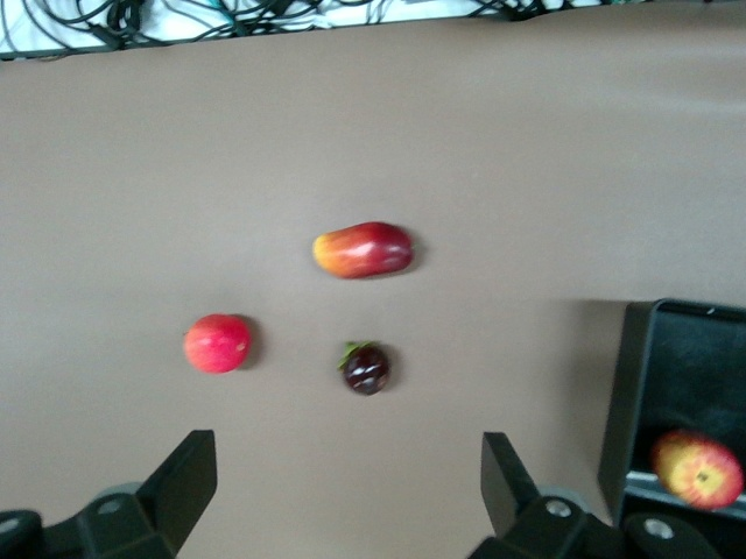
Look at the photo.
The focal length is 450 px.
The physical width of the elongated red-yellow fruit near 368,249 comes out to 2.5 inches.
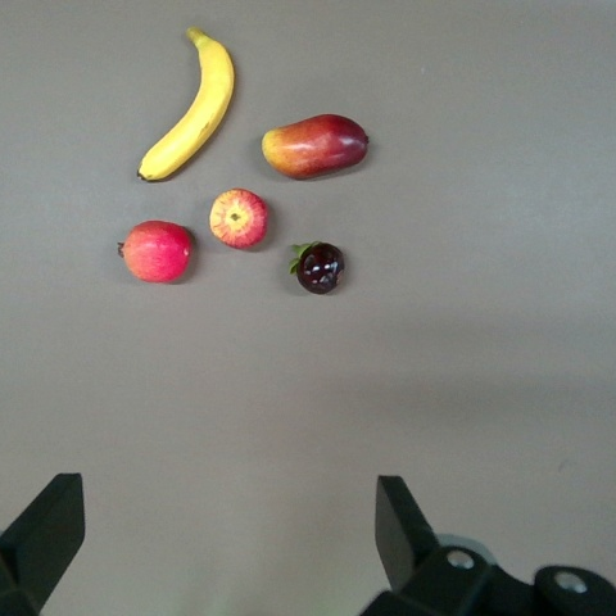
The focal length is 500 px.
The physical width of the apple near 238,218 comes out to 2.6 inches.
